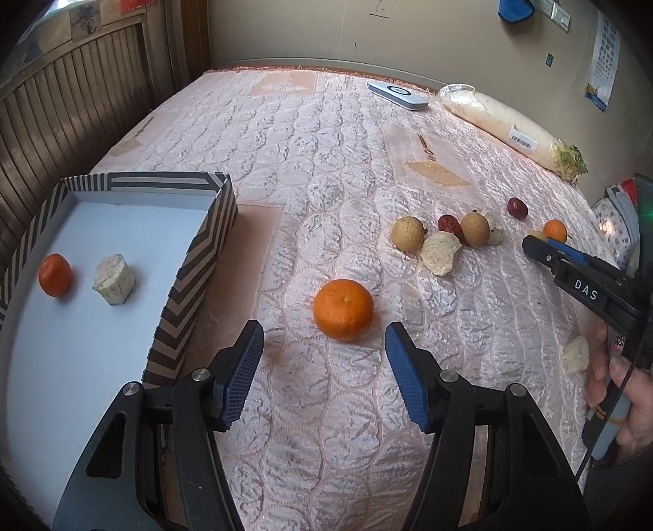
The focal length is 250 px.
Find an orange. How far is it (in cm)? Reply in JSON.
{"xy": [343, 306], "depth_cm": 11.9}
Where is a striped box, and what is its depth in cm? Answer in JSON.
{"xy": [175, 327], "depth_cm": 10.5}
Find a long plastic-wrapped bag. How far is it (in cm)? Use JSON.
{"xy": [497, 119], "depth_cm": 28.7}
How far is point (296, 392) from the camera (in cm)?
11.6
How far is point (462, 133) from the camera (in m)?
0.304
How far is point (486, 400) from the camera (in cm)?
6.3
